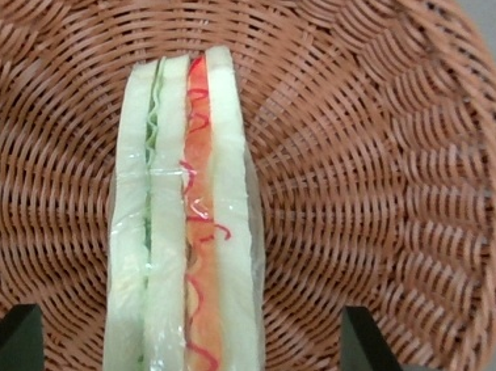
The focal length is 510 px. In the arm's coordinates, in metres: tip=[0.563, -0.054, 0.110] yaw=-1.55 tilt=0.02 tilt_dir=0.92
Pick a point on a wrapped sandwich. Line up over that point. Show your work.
Wrapped sandwich: pixel (189, 261)
Going straight down, the gripper lands at: (195, 313)
Gap right in the image ~ -0.002 m
Gap up in the image ~ 0.016 m
Image right, in the arm's axes = (cos(yaw), sin(yaw)) = (cos(-1.55), sin(-1.55)) = (0.021, -1.000)
Image up, in the arm's axes = (-sin(yaw), cos(yaw)) = (1.000, 0.021)
Move = gap right * image right + gap up * image up = -0.002 * (0.021, -1.000) + 0.016 * (1.000, 0.021) = (0.016, 0.002) m
Goal = tip + move = (0.563, -0.054) + (0.016, 0.002) = (0.579, -0.052) m
Distance to move = sqrt(0.016**2 + 0.002**2) = 0.016 m
Lined up before the move (within 0.02 m)? 0.016 < 0.02, so yes
